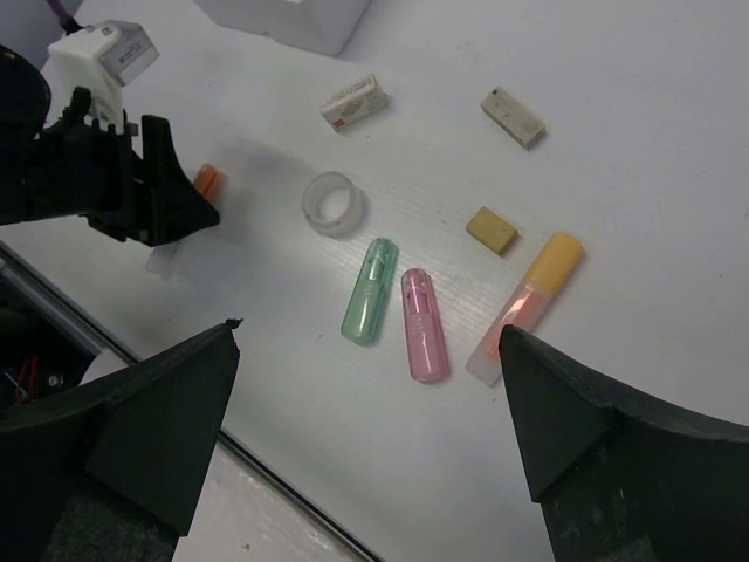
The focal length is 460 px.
Give me the side offset to the pink marker @ column 424, row 322, measured from the fingertips. Use centimeters. Leave out the unit. Positive means right. 3.4
Is the gap between the fingertips and the orange-capped marker @ column 529, row 303 smaller than 10 cm? Write 1 for yes and 0 for no. 0
Report fingertip-to-tan block @ column 490, row 228 range. Use centimeters. Leave out the unit. 21.3
depth from camera for the pink marker @ column 424, row 322
Use centimeters. Leave out the unit. 33.8
How far from the tips of my gripper is the grey block @ column 512, row 116, in centimeters? Leave out the unit. 27.0
distance gripper fingertips→the labelled block @ column 354, row 102, in centimeters? Leave out the unit. 29.3
What is the remaining forward travel for the fingers to reach the green marker @ column 368, row 292, in centimeters? Leave out the unit. 14.0
